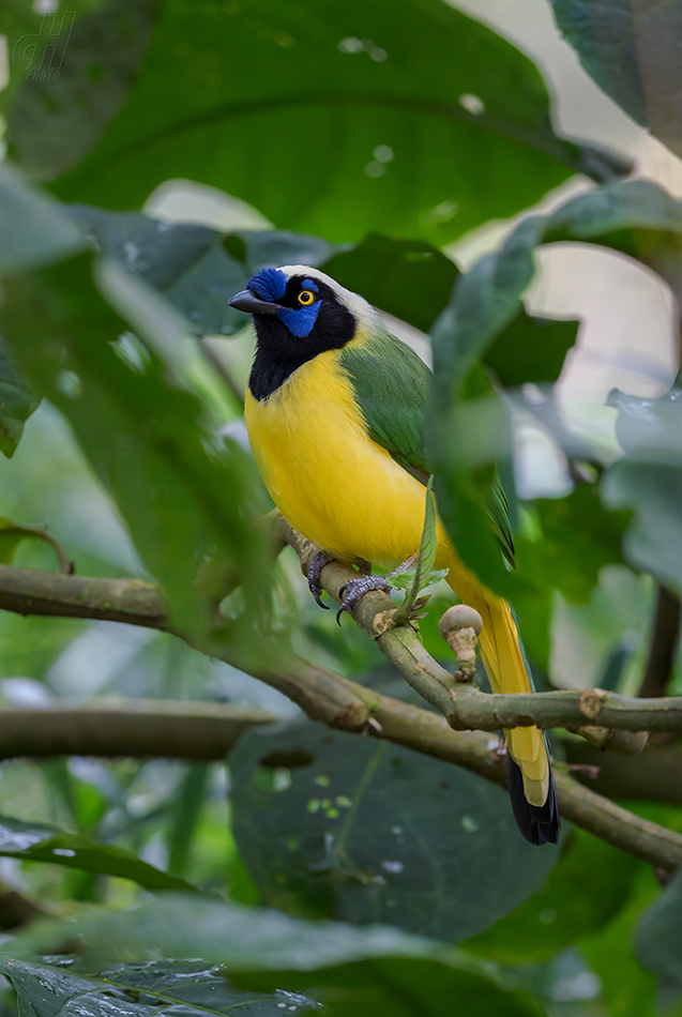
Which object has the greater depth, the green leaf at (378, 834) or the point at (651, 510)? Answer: the green leaf at (378, 834)
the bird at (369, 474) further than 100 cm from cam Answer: no
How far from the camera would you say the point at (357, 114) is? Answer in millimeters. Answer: 744 mm
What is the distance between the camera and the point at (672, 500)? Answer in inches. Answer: 13.8 in
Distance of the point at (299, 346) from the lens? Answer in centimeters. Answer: 66.7 cm
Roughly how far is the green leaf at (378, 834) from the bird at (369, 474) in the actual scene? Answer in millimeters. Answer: 153 mm
